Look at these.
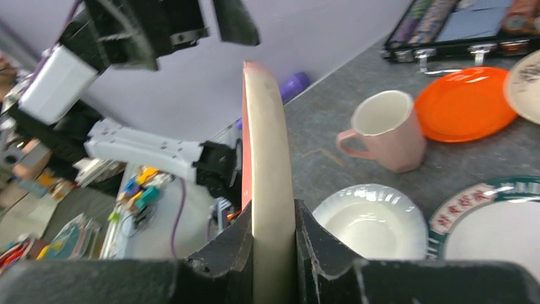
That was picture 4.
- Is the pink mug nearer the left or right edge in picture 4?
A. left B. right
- B. right
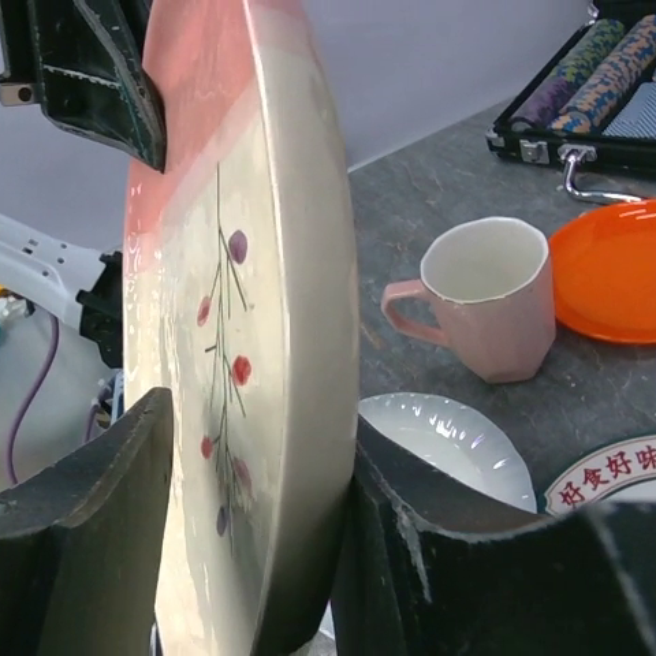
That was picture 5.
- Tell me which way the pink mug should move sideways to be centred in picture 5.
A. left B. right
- A. left
